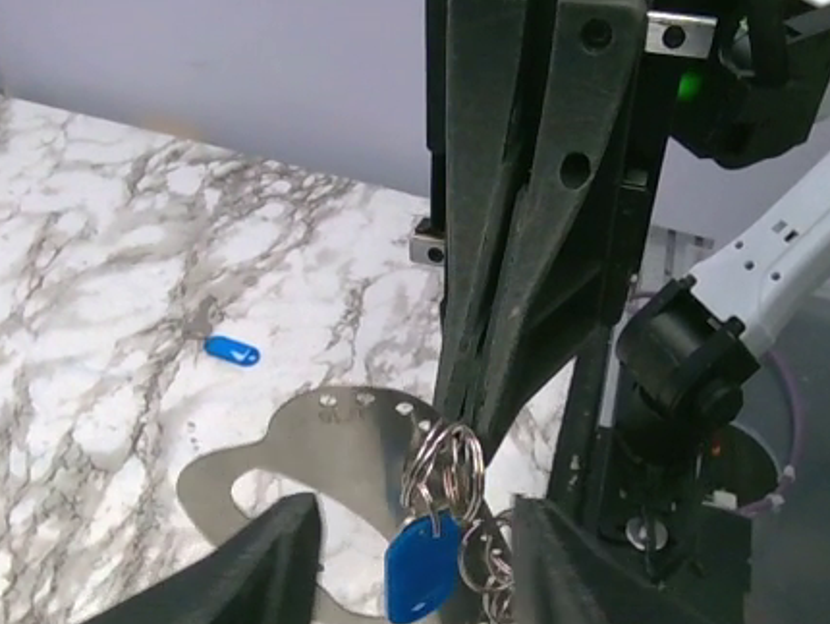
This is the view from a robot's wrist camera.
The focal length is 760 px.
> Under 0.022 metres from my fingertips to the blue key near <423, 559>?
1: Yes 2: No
2
